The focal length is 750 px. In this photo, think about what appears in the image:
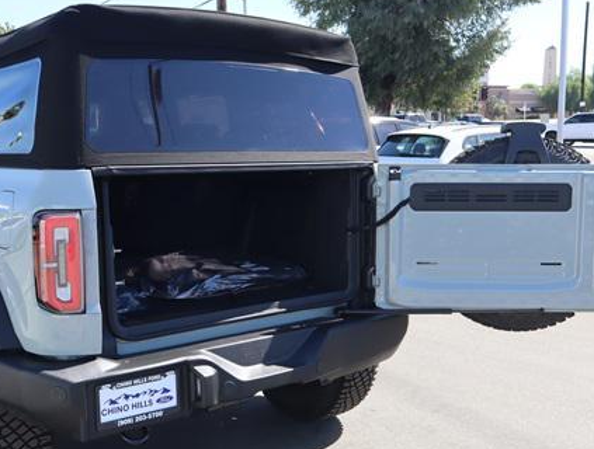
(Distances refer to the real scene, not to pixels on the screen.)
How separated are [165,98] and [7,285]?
97 cm

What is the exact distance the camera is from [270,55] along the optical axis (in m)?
3.46

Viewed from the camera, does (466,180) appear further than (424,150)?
No

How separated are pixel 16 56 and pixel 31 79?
220mm

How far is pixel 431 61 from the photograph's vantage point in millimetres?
23196

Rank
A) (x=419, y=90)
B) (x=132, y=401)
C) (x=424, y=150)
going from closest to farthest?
(x=132, y=401), (x=424, y=150), (x=419, y=90)

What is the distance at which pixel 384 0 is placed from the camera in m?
22.5

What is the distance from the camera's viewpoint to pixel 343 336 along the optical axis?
3.25 meters

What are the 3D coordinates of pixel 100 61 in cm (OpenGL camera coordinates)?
(-76, 63, -289)

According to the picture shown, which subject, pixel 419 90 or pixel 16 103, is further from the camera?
pixel 419 90

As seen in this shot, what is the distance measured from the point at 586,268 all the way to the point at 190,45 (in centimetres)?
195

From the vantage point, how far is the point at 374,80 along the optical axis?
24003 millimetres

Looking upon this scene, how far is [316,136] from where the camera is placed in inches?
140

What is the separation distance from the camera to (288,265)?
3.97 meters

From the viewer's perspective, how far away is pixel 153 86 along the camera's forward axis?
303 cm

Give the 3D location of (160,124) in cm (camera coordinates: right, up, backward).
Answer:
(-55, 40, -299)

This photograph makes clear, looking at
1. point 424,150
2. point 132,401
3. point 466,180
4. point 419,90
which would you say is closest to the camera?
point 132,401

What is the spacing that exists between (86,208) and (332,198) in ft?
4.75

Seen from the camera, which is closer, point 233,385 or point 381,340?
point 233,385

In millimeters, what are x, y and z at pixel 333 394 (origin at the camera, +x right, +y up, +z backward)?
(202, -948, -4120)

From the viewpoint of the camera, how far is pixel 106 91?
9.44 feet

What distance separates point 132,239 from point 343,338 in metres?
1.73

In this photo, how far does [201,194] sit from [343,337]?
63.9 inches
